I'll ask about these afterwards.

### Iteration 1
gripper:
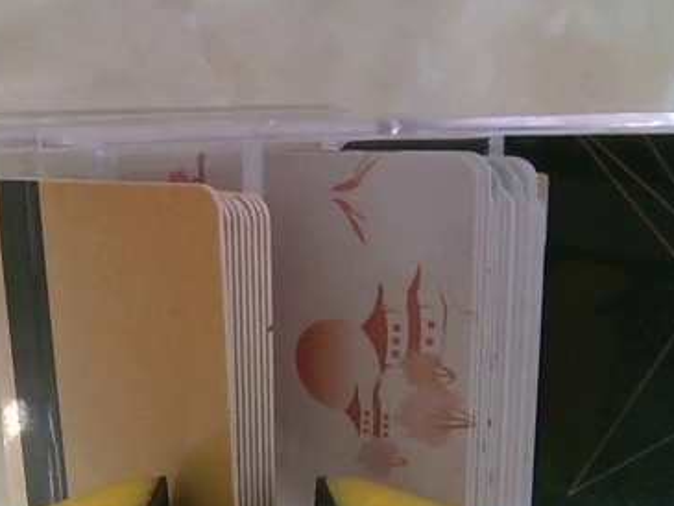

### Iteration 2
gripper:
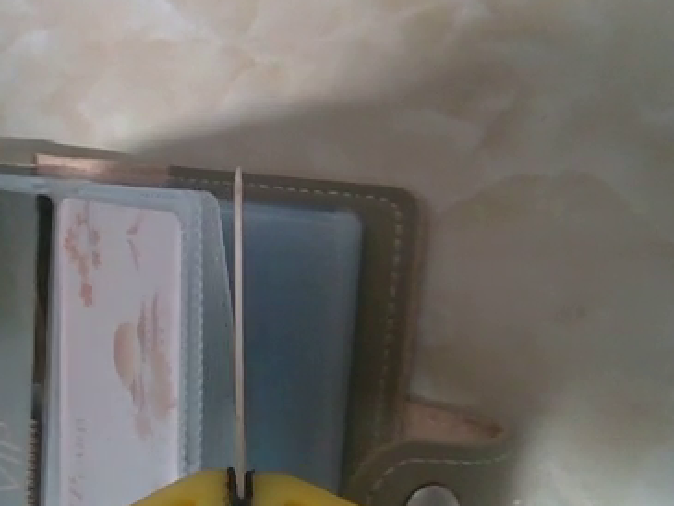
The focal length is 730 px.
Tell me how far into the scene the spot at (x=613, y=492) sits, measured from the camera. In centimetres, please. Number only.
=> 12.8
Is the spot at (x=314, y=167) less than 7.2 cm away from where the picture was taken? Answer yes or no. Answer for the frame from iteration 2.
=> No.
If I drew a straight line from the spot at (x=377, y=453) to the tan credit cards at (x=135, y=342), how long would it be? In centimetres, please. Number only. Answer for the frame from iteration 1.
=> 3.3
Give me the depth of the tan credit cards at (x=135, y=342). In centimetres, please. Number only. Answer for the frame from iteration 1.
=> 8.5
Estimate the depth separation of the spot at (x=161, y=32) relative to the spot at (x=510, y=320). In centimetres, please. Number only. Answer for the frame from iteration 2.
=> 2.9
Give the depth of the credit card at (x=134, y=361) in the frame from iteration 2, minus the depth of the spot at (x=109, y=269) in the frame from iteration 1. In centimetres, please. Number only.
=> 6.0
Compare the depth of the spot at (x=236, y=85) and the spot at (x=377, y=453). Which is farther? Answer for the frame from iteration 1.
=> spot at (x=236, y=85)
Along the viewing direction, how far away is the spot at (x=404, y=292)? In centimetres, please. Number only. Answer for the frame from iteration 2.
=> 14.1
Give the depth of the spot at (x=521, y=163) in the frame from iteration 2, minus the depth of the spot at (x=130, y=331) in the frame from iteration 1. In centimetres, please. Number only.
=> 4.6
